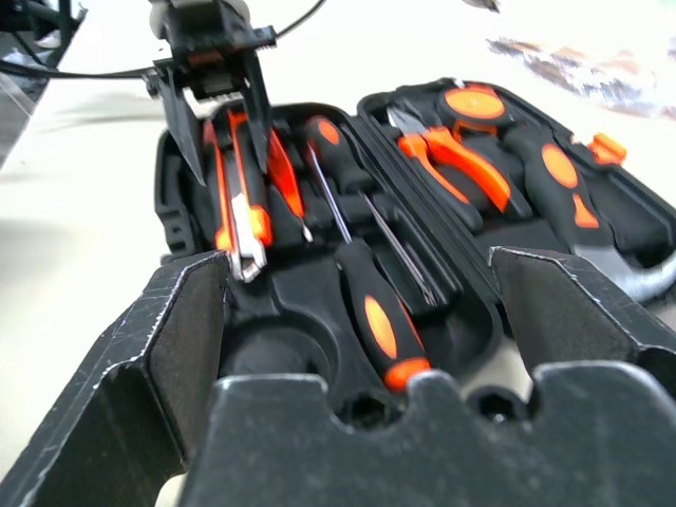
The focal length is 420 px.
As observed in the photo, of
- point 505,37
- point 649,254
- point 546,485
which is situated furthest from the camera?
point 505,37

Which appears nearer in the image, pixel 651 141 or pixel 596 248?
pixel 596 248

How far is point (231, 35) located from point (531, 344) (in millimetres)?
237

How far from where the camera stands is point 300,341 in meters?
0.20

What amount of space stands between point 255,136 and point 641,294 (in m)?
0.23

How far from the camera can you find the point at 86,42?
491 mm

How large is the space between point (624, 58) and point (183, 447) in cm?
55.1

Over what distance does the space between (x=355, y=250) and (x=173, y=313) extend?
0.558ft

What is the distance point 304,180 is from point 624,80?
0.35 metres

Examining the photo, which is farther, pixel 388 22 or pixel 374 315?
pixel 388 22

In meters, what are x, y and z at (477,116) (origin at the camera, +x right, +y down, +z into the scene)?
(0.112, -0.106, 0.323)

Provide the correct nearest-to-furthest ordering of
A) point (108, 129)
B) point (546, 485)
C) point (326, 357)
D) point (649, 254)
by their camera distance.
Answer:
point (546, 485) < point (326, 357) < point (649, 254) < point (108, 129)

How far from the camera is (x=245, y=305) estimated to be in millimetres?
212

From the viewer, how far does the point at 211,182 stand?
10.07 inches

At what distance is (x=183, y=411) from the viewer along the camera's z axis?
6.5 cm

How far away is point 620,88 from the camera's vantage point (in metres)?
0.40

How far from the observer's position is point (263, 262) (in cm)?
22.5

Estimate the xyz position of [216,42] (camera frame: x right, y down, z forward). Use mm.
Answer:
(-68, -121, 239)

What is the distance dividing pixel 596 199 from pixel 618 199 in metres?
0.01

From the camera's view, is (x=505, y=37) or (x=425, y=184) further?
(x=505, y=37)

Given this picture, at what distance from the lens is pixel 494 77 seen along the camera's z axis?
47.8cm

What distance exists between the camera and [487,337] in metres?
0.20

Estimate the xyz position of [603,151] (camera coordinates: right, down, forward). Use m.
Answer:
(0.192, -0.072, 0.295)
